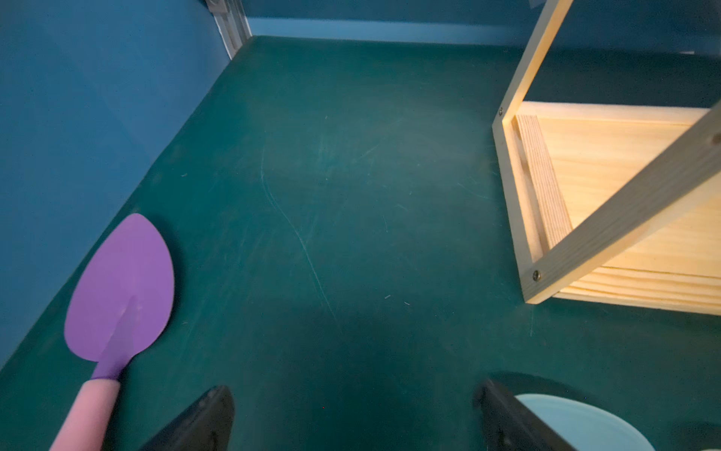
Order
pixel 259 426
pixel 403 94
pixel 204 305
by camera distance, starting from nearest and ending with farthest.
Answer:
pixel 259 426
pixel 204 305
pixel 403 94

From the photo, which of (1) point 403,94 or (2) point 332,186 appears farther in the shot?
(1) point 403,94

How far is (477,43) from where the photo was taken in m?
0.343

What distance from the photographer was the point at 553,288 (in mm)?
152

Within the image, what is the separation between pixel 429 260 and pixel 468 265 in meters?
0.028

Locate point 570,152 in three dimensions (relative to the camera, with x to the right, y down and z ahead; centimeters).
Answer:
(18.7, -6.9, 22.0)

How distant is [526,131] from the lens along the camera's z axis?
0.764 ft

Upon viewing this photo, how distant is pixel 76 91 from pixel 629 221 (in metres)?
0.400

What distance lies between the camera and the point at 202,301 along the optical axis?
18.0 centimetres

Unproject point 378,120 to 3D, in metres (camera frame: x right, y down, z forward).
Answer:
(0.022, -0.114, 0.266)

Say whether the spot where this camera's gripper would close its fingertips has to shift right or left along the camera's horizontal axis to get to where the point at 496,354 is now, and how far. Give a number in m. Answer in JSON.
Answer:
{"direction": "right", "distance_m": 0.086}

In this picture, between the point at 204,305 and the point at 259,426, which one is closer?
the point at 259,426

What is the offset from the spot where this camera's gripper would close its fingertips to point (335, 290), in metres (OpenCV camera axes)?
(-0.016, -0.014, 0.085)

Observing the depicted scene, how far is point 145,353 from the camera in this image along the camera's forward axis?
0.540ft

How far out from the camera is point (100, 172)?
0.241m

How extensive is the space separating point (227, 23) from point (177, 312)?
40.7 centimetres

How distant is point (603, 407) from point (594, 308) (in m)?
0.055

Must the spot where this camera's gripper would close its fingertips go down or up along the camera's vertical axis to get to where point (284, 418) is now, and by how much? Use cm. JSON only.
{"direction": "down", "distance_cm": 4.7}

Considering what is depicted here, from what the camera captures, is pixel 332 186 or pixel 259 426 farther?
pixel 332 186

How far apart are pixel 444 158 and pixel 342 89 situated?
0.148 m

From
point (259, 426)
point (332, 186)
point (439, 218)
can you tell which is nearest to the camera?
point (259, 426)

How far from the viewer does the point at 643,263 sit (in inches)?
6.39

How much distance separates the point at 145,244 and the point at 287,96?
205 mm

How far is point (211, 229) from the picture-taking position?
0.210 meters

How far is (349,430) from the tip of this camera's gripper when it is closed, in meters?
0.068

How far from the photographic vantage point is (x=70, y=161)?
221 mm

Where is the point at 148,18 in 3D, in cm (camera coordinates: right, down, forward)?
(-23.5, -23.0, 28.3)
